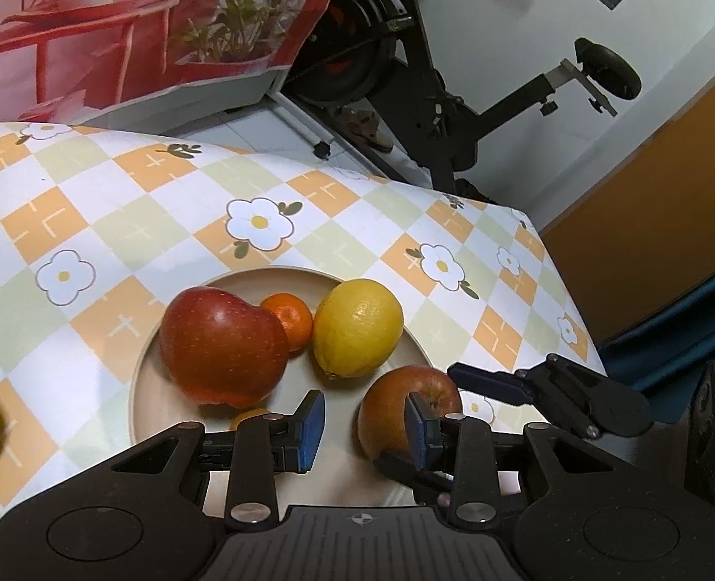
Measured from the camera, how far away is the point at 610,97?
0.913 m

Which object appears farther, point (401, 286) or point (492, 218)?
point (492, 218)

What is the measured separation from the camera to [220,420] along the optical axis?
7.70 inches

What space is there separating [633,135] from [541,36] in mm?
442

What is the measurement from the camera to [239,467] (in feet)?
0.247

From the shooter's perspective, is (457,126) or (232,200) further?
(457,126)

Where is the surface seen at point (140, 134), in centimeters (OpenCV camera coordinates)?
(-20.4, -14.9, 29.8)

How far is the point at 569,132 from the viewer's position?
106.7 cm

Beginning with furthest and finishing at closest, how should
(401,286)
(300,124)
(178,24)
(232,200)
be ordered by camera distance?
(300,124) > (178,24) > (401,286) > (232,200)

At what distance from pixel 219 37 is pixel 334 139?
0.566m

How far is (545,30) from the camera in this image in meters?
0.914

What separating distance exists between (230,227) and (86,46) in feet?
1.951

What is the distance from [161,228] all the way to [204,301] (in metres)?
0.116

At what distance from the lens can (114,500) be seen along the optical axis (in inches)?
2.13

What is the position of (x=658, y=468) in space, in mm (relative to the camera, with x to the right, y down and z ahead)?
(154, 89, 134)

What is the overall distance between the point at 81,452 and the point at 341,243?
0.250m

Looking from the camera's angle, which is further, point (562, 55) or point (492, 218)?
point (562, 55)

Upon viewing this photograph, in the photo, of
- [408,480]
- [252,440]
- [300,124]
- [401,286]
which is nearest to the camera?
[252,440]

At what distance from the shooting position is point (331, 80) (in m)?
1.125

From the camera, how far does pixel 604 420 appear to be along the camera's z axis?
0.566 ft

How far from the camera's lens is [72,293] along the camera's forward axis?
192mm

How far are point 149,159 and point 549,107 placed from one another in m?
0.987

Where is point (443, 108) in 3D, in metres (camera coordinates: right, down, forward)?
(0.215, -0.465, 0.880)
